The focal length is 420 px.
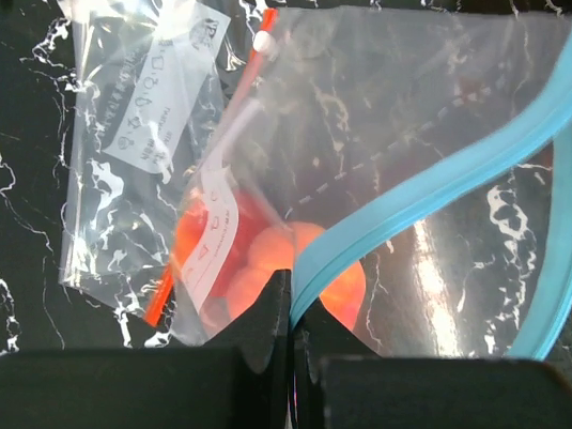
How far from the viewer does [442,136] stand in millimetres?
302

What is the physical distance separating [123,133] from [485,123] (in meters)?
0.281

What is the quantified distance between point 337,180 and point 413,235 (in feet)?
0.236

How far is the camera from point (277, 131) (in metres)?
0.329

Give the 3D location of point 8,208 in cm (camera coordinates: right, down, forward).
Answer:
(-23.8, -0.5, 36.1)

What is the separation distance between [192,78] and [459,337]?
0.289m

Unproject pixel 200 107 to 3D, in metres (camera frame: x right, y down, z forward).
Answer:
(-0.067, -0.084, 0.335)

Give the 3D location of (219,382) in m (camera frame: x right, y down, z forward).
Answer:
(-0.006, 0.015, 0.036)

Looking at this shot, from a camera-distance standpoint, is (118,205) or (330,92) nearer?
(330,92)

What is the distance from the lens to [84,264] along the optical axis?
35.0 cm

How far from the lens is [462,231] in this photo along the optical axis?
310 millimetres

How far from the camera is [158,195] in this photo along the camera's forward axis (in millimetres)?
342

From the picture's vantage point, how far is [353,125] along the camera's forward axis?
1.036 ft

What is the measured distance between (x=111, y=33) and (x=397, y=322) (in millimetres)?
321

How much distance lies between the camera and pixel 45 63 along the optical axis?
0.356m

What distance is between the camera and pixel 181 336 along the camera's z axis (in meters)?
0.339

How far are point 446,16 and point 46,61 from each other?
0.323 metres

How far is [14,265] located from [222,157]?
20.5 cm

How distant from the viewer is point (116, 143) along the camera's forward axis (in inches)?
13.65

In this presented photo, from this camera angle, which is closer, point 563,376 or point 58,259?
point 563,376

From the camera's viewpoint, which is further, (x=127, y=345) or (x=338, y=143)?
(x=127, y=345)
